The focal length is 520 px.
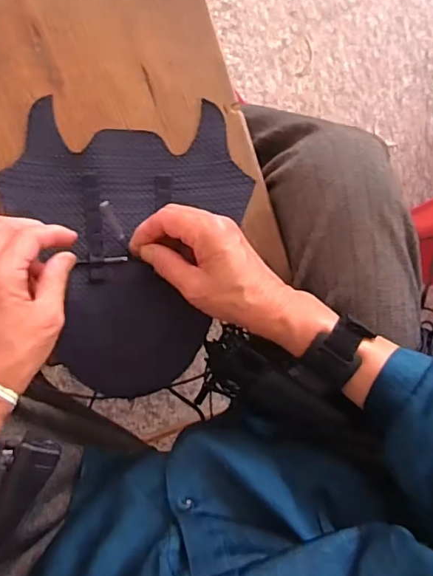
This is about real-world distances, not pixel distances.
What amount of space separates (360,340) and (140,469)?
19.9 cm

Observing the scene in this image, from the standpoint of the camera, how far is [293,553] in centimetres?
28.5

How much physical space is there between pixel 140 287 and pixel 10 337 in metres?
0.123

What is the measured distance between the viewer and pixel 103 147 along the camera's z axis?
452 millimetres

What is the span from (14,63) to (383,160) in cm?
32.5

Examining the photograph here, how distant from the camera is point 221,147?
1.508 ft

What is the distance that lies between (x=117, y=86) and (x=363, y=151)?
21.9 centimetres

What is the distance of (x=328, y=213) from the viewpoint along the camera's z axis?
0.417 metres

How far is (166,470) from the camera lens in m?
0.400

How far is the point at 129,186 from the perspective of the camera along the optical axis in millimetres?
451

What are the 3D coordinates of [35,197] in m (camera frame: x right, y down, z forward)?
(-0.154, -0.077, 0.441)

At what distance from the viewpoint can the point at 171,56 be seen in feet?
1.518

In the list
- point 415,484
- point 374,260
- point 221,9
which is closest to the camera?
point 415,484

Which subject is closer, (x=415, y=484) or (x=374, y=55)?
(x=415, y=484)

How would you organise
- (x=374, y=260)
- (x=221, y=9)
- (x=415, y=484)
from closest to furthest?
(x=415, y=484), (x=374, y=260), (x=221, y=9)

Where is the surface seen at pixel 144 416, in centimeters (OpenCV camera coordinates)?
(-11.9, 21.4, 85.5)

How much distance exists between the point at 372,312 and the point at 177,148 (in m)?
0.217

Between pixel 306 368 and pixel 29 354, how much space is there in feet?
0.650

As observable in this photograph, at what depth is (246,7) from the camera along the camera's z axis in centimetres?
88.8

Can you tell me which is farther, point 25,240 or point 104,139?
point 104,139

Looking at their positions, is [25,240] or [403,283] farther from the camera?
[403,283]

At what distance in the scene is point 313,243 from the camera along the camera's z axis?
1.400 ft

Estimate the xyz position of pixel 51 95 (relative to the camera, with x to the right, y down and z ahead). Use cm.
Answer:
(-14.4, -16.7, 45.1)
